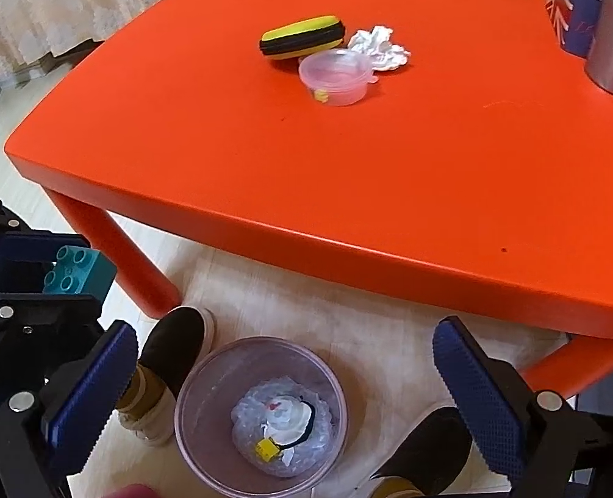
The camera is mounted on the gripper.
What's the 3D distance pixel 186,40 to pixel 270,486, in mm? 636 millimetres
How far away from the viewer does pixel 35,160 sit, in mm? 305 millimetres
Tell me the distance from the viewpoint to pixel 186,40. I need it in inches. 15.4 inches
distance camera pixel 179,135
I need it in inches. 11.3 inches
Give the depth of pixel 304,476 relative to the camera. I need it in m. 0.498 metres
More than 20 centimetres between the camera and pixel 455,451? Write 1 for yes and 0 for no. 1
